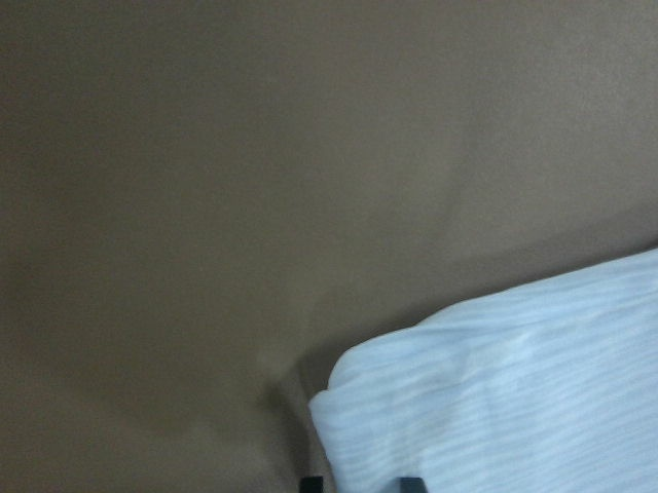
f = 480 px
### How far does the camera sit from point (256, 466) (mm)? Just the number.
165

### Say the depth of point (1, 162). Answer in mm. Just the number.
139

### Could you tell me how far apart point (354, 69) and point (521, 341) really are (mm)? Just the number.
111

